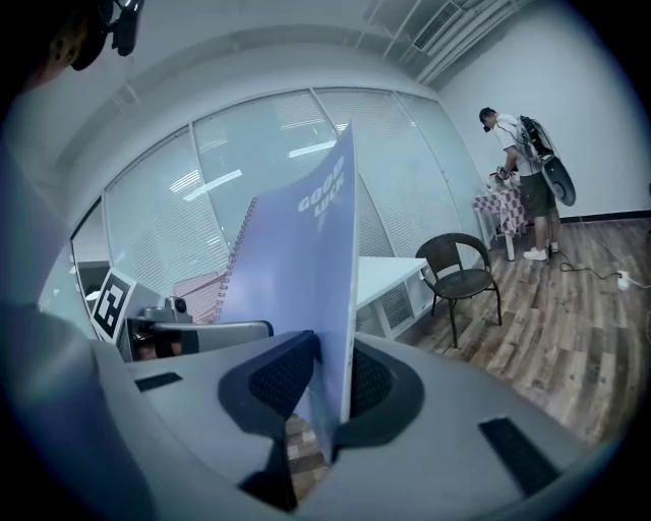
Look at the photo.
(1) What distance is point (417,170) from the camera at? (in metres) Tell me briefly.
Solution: From where the picture was taken, point (417,170) is about 1.233 m away.
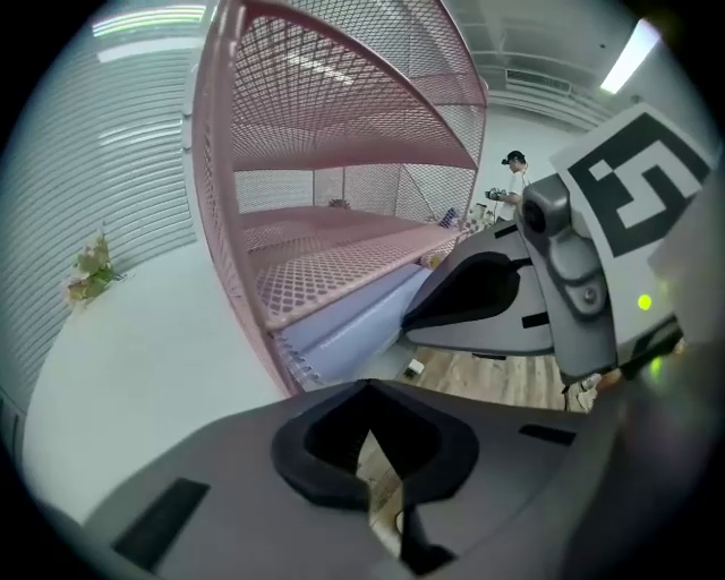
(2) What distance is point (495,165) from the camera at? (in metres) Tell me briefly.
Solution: From where the picture was taken, point (495,165) is about 1.840 m away.
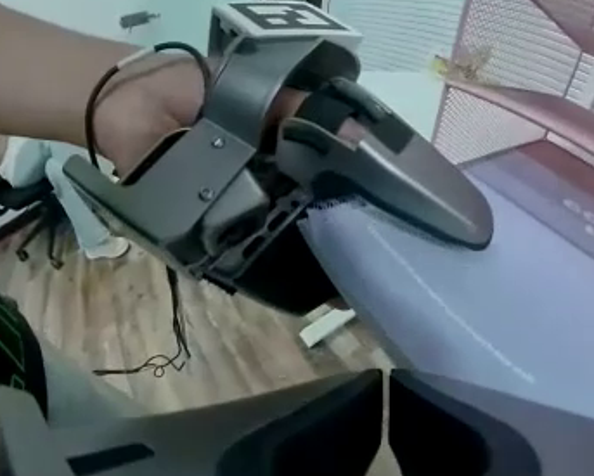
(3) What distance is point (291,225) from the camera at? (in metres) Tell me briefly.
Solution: From where the picture was taken, point (291,225) is about 0.154 m away.
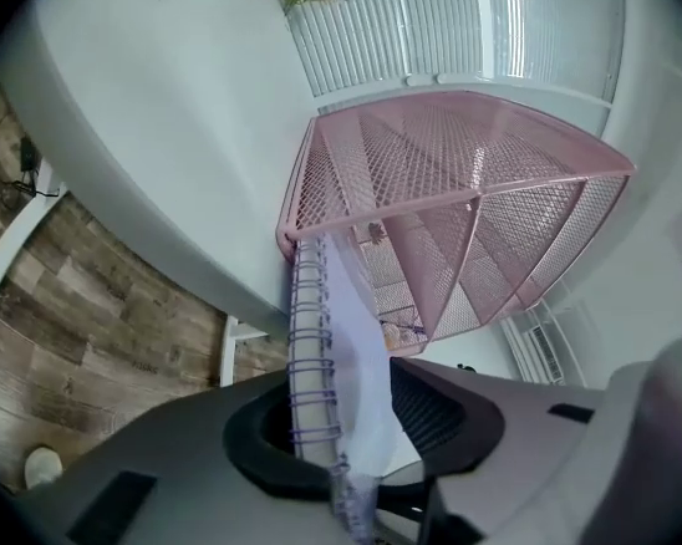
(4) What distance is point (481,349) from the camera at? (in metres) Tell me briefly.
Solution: From where the picture was taken, point (481,349) is about 2.543 m away.
